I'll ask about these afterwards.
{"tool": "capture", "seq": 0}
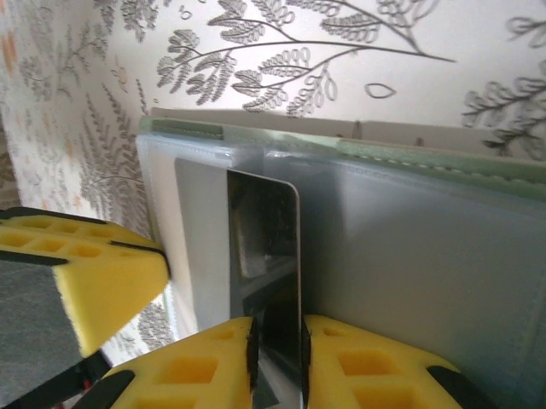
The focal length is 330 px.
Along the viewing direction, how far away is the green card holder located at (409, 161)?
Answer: It's 6.8 centimetres away.
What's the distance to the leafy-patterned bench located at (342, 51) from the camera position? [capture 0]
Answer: 7.4 centimetres, roughly.
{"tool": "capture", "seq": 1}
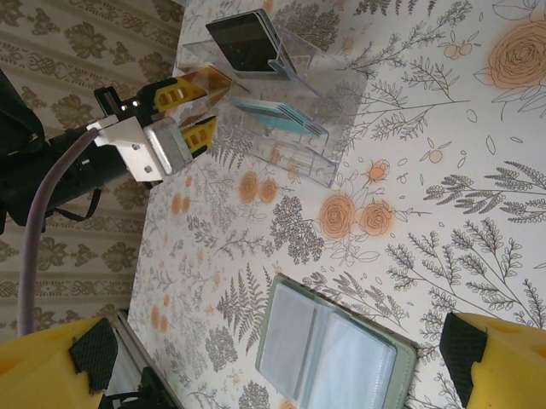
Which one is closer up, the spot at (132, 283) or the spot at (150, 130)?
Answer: The spot at (150, 130) sits closer.
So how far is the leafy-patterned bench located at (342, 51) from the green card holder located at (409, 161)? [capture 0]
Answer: Best guess: 2.9 centimetres.
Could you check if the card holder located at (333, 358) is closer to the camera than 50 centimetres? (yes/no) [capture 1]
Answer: yes
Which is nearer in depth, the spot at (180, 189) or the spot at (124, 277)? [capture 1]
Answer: It's the spot at (180, 189).
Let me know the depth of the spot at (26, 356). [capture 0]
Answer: I'd say 11.1 centimetres.
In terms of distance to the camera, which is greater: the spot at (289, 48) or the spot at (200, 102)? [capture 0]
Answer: My answer is the spot at (200, 102).
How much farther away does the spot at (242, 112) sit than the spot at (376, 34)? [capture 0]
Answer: The spot at (242, 112) sits 3.4 centimetres further back.
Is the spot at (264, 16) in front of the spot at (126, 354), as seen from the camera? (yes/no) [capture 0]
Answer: yes
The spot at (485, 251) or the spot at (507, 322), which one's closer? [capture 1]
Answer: It looks like the spot at (507, 322) is nearer.
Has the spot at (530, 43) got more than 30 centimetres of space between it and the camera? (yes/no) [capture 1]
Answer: no
